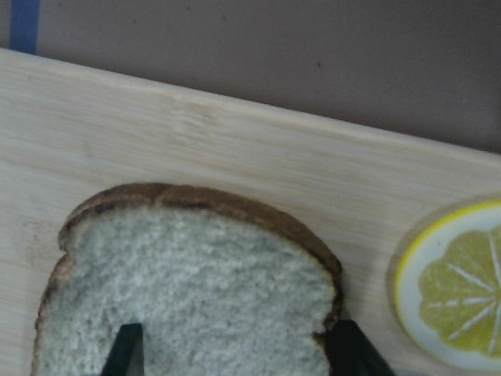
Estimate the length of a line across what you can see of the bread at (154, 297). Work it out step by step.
Actual size ≈ 9.6 cm
Edges: (43, 297), (341, 297)
Size in pixels = 341 − 43 = 298 px
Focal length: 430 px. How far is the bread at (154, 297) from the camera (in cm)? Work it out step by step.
Depth = focal length × actual size / size in pixels = 430 × 9.6 / 298 = 13.9 cm
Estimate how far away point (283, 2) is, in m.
0.132
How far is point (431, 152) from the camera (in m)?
0.126
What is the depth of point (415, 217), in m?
0.132
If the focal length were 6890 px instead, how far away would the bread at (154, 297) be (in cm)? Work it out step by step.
Depth = focal length × actual size / size in pixels = 6890 × 9.6 / 298 = 222.0 cm
